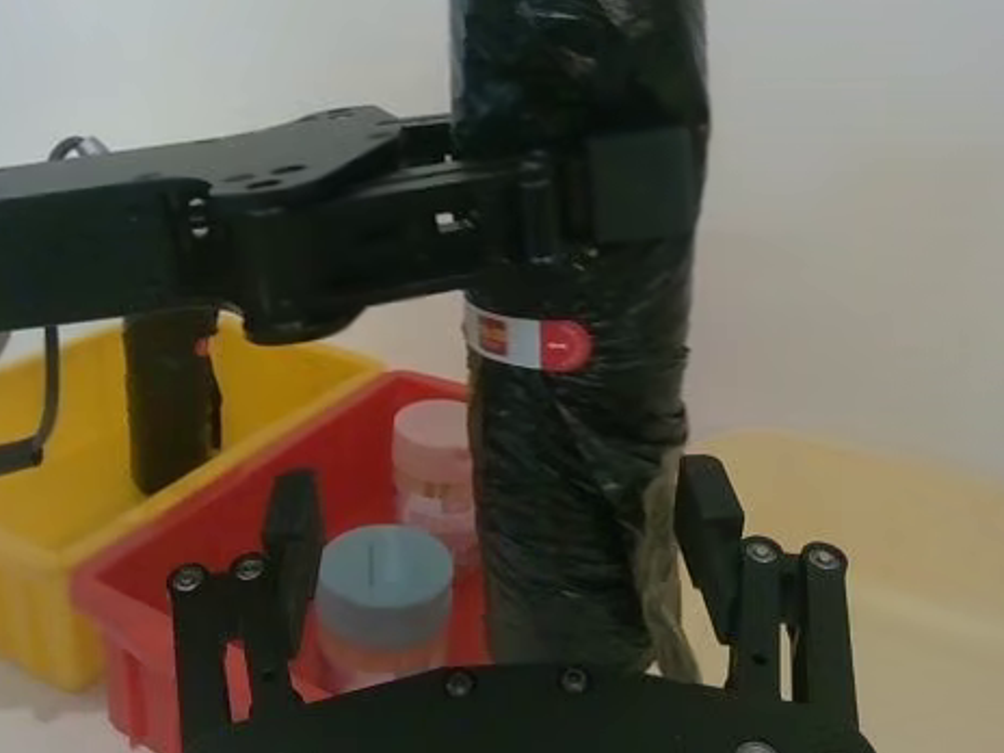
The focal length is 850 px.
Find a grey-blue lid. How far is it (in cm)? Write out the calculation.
Pixel: (386, 574)
Endpoints: (384, 526), (384, 648)
Size in the image = 648 - 526 = 122 px
True size: about 4.6 cm
Distance = focal length * true size / size in the image = 850 * 4.6 / 122 = 32.0 cm
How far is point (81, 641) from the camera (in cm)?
33.4
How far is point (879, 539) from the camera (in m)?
0.433
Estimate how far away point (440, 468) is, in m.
0.400
